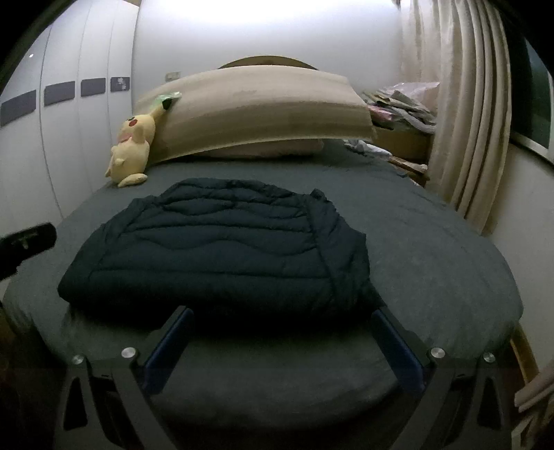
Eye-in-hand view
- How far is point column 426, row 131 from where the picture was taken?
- ~116 cm.
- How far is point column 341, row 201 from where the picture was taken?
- ~55 cm.
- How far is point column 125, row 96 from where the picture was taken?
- ~119 cm.
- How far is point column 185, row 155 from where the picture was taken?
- ~87 cm.
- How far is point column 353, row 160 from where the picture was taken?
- ~98 cm.
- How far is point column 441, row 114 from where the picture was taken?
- ~98 cm.
